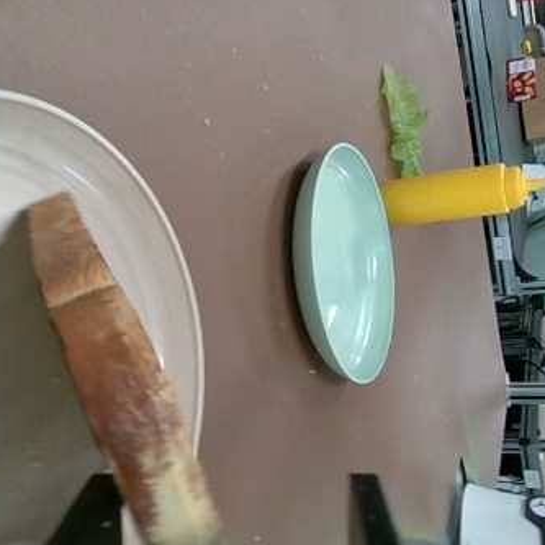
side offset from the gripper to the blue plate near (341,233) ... Right: 6.8 cm
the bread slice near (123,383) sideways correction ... Left: 2.4 cm
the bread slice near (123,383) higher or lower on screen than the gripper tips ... Higher
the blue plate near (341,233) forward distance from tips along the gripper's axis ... 41.2 cm
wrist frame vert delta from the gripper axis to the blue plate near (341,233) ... Up: 5.4 cm
